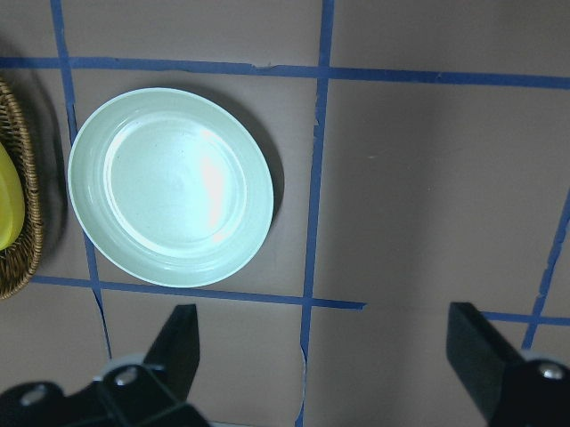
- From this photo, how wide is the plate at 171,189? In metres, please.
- 0.197 m.
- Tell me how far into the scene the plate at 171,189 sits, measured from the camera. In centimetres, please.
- 41.3 cm.
